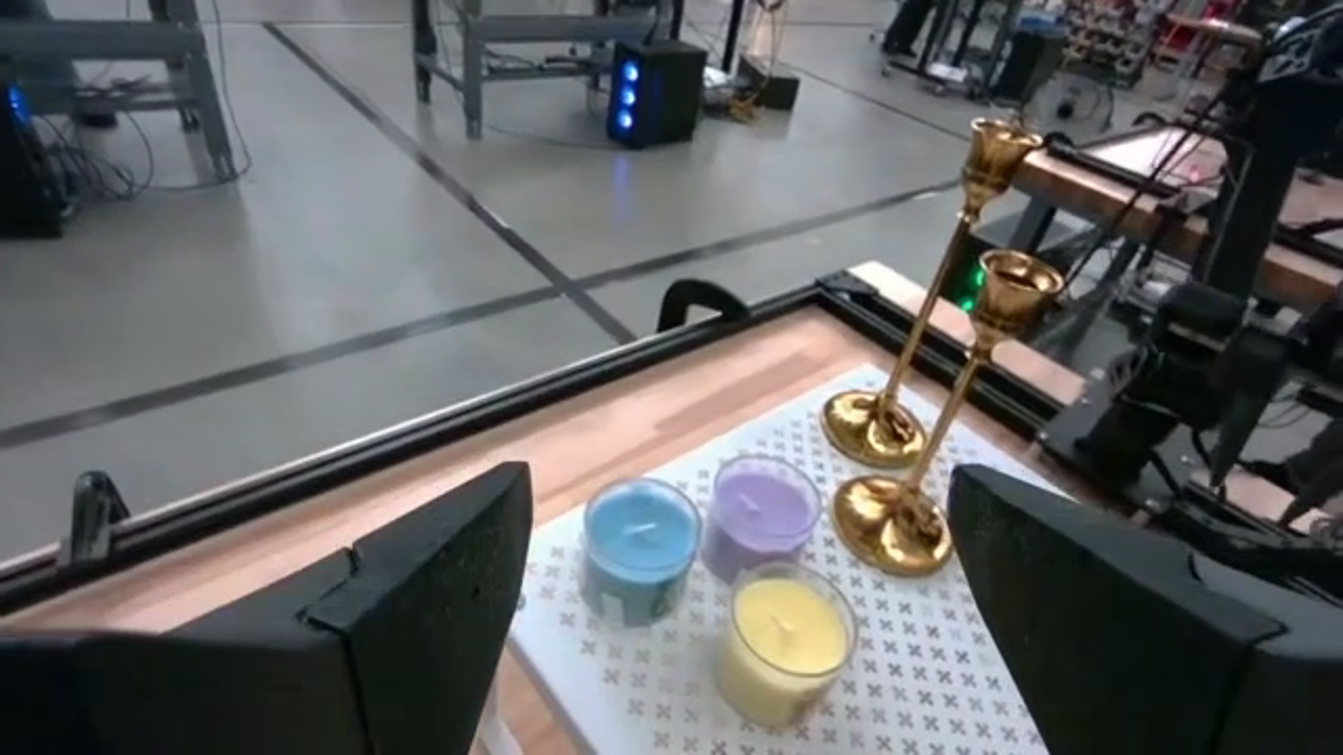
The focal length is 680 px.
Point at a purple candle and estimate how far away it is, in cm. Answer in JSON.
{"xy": [766, 495], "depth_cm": 31.9}
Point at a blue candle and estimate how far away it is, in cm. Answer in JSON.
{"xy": [641, 521], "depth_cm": 29.9}
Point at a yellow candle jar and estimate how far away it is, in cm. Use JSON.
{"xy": [790, 638], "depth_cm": 26.2}
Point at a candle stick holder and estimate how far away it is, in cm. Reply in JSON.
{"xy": [873, 430], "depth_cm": 41.7}
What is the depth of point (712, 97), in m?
4.485
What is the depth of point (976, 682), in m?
0.304
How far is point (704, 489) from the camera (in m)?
0.373
